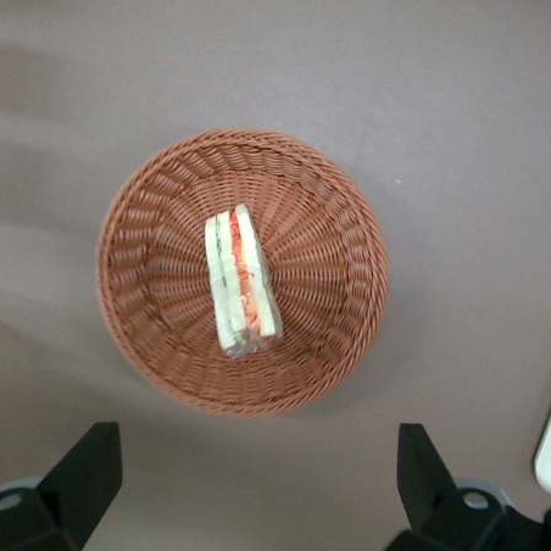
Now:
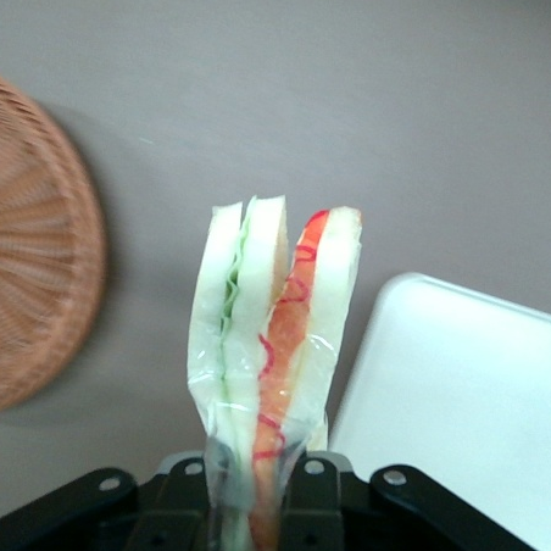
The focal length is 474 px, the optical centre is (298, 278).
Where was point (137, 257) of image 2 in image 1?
[391, 276]
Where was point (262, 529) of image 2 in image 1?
moved
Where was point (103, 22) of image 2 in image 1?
[363, 86]
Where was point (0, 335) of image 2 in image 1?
[285, 346]
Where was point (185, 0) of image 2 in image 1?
[431, 61]
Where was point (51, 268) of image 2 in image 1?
[329, 290]
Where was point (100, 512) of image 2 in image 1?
on the gripper
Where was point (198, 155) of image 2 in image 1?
[441, 189]
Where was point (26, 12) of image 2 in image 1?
[302, 85]
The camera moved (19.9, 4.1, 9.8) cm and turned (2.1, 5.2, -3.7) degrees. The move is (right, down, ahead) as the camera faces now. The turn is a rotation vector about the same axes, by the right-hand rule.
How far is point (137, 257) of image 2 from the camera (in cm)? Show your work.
Same point in image 1: (391, 276)
Lens distortion: small
Corrected for the turn = (391, 276) rotated by (-2.1, -5.2, 3.7) degrees = (346, 298)
Disparity in x = 346 − 137 = 209 px
Pixels from centre = 346 − 298 = 48 px
Depth = (focal length × move right − pixels from centre × move ahead) / disparity = (474 × 19.9 − 48 × 9.8) / 209 = (9432.6 − 470.4) / 209 = 8962.2 / 209 = 42.9 cm
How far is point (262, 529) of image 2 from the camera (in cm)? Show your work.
Same point in image 1: it moved, so can't triangulate
Estimated depth ≈ 11.5 cm
